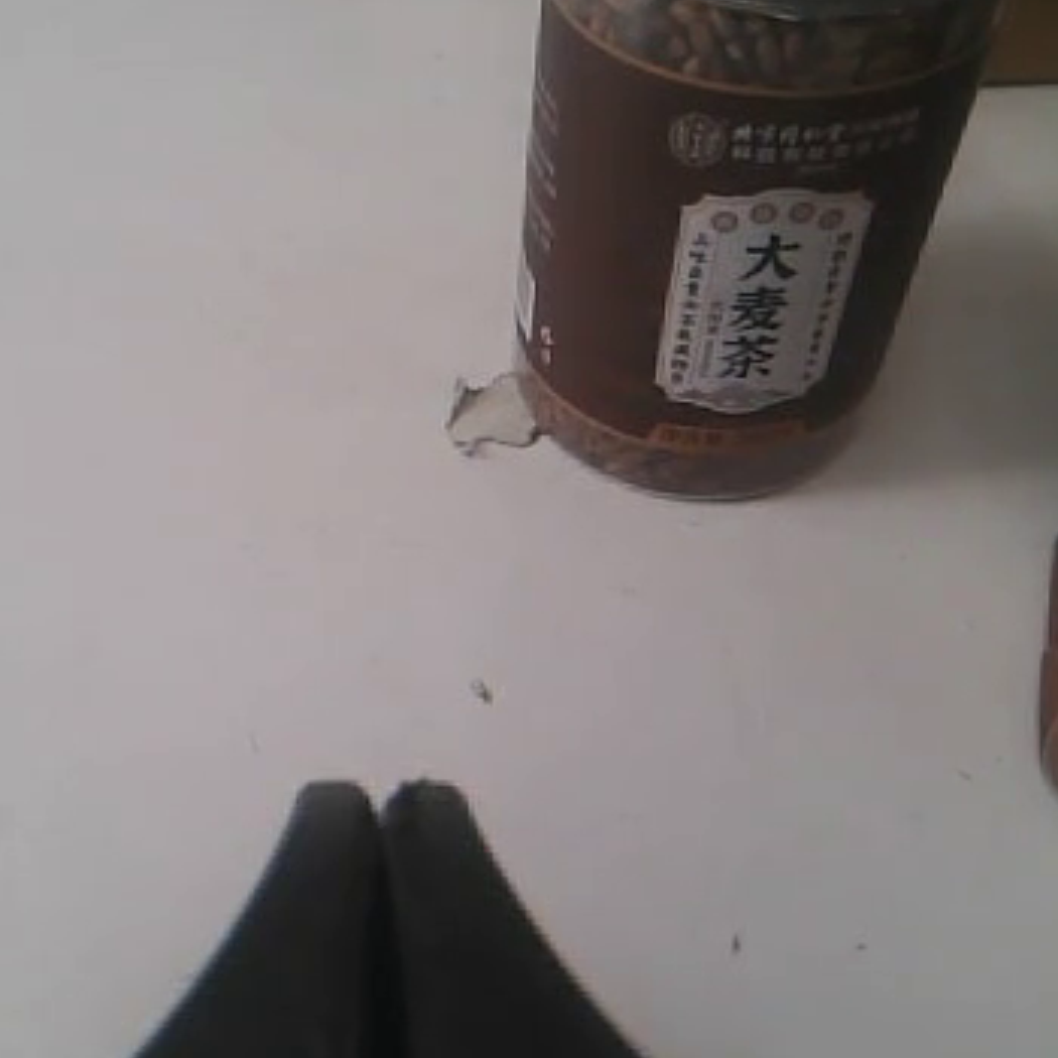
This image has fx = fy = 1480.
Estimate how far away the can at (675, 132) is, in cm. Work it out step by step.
Actual span: about 6.9 cm
Endpoints: (529, 107), (943, 180)
Apparent span = sqrt((943 - 529)^2 + (180 - 107)^2) = 420 px
Depth = focal length * actual span / apparent span = 1480 * 6.9 / 420 = 24.3 cm
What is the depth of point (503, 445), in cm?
30.7
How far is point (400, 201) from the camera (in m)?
0.363
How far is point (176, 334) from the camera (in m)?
0.332
